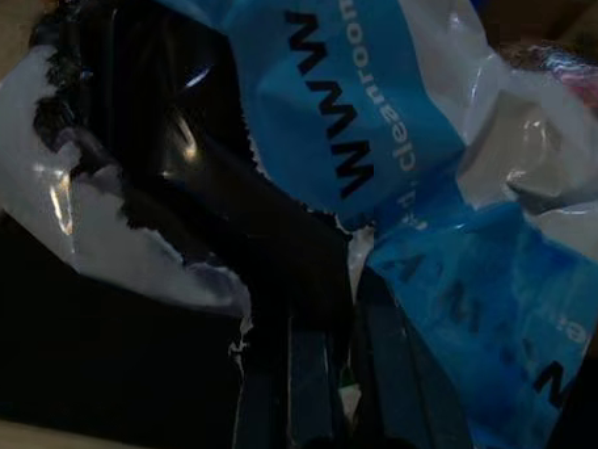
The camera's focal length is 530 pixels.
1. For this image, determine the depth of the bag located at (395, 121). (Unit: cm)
Depth: 10.9 cm.
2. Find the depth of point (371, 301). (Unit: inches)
3.4 in.
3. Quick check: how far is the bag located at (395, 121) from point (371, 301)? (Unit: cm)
It comes to 4.1 cm.
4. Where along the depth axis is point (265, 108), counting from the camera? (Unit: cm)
The depth is 9.9 cm.
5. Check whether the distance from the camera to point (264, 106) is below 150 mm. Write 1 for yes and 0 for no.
1
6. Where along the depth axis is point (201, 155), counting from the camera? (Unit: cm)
About 8.5 cm from the camera.
